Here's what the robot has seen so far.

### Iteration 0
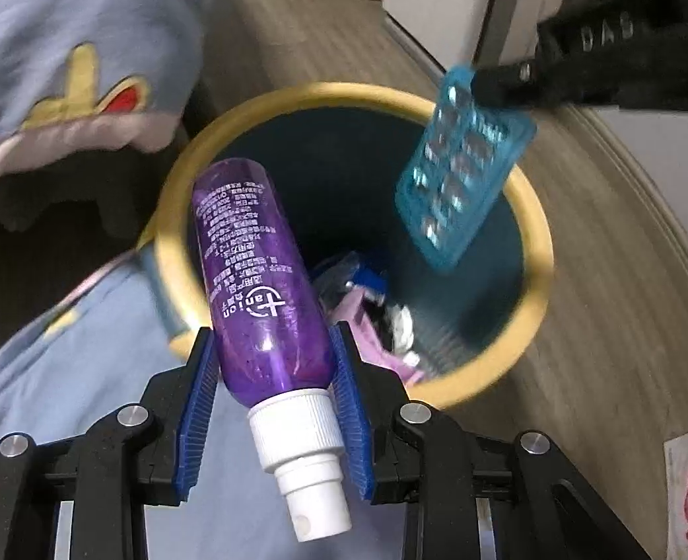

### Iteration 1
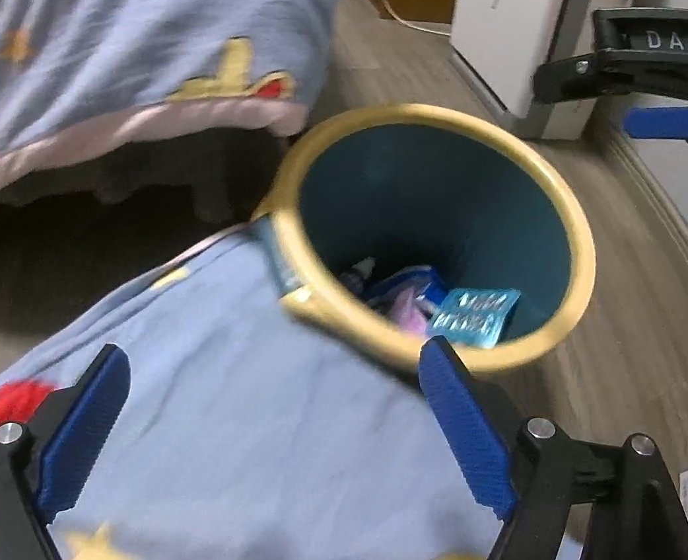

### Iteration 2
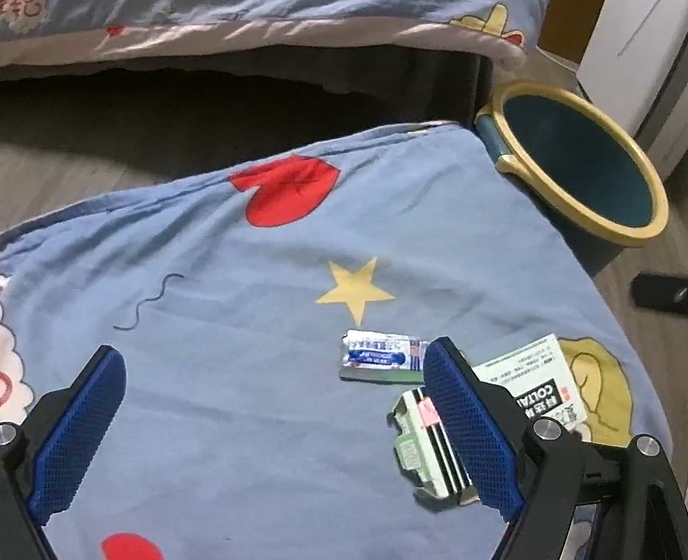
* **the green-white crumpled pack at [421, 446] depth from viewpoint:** 22.1 cm
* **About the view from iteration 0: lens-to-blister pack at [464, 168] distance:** 19.4 cm
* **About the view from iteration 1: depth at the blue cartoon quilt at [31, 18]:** 21.7 cm
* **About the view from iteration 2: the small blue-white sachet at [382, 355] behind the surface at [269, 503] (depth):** 5.1 cm
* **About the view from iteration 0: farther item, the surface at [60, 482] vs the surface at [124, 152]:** the surface at [124, 152]
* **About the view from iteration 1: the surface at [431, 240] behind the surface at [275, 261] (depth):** 21.4 cm
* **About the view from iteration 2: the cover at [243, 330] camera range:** 26.1 cm
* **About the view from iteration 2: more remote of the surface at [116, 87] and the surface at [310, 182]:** the surface at [116, 87]
